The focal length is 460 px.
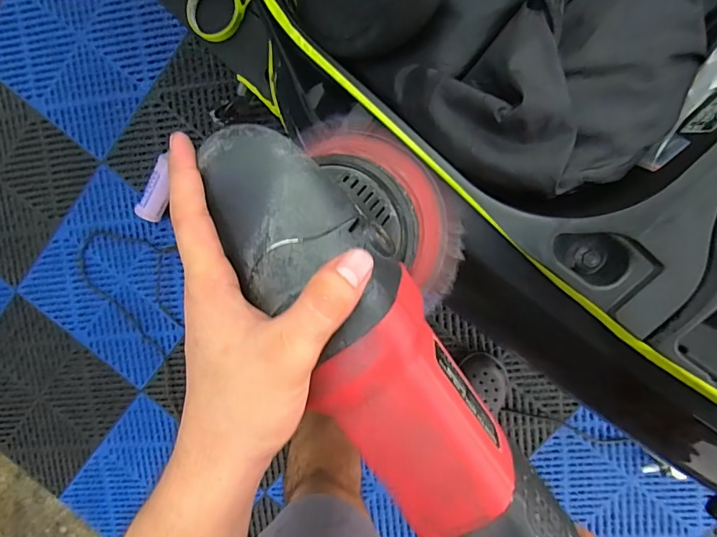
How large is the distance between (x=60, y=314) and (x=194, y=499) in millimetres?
1072

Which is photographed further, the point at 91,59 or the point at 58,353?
the point at 58,353

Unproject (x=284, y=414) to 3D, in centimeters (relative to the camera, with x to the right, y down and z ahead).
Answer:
(-3.2, 6.2, 19.7)

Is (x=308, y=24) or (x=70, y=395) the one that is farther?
(x=70, y=395)

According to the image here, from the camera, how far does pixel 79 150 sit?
1.00 meters

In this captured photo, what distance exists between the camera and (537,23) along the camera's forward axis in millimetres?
287

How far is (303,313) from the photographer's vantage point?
19.0 centimetres

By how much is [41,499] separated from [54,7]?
46.39 inches

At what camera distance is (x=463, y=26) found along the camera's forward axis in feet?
1.01

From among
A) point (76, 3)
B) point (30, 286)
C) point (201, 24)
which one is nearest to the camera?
point (201, 24)

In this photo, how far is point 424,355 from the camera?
0.740 feet

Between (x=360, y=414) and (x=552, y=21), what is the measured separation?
259 millimetres

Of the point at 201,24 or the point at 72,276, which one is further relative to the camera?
the point at 72,276

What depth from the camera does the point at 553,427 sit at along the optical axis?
42.20 inches

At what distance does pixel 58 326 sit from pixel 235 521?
1072 mm

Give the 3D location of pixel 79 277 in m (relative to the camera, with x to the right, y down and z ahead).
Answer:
(-0.665, 0.021, 1.052)

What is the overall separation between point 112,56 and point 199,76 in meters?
0.20

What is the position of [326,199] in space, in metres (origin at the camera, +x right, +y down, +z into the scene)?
(-0.017, -0.035, 0.231)

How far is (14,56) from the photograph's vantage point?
0.97 metres

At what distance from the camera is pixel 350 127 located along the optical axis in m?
0.34

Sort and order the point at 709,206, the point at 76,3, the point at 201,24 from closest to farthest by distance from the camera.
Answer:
the point at 709,206, the point at 201,24, the point at 76,3

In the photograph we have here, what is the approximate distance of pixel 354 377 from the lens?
21.7 cm

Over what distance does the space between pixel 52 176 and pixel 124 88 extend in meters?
0.27
